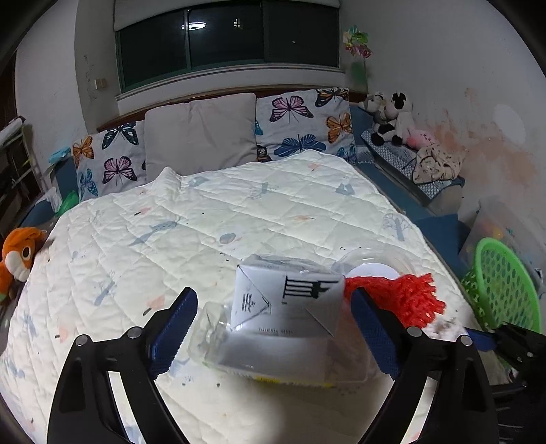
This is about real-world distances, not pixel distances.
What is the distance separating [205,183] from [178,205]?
78 mm

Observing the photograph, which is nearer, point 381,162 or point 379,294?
point 379,294

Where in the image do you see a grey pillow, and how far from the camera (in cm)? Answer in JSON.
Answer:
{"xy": [201, 131], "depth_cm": 86.5}

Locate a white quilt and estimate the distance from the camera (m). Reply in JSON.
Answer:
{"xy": [211, 218], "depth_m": 0.310}

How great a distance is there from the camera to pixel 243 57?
4.354 feet

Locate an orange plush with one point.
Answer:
[18, 254]

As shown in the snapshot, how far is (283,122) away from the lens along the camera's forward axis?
92.0 cm

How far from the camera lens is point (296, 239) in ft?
0.896

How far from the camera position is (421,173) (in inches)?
29.79

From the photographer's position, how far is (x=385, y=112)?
0.954 metres

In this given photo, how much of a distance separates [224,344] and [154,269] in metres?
0.139

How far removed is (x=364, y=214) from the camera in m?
0.308

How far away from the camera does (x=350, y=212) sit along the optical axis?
312 mm

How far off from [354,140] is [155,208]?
1124 mm

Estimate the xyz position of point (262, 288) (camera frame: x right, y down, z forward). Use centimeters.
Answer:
(-0.6, 3.1, 11.3)

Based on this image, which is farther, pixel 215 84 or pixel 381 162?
pixel 215 84

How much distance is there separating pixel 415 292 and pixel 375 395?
0.102 m

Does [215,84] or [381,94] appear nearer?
[381,94]

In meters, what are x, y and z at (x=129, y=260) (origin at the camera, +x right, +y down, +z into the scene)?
(-0.205, 0.040, 0.249)

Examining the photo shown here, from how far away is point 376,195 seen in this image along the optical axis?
0.349 m
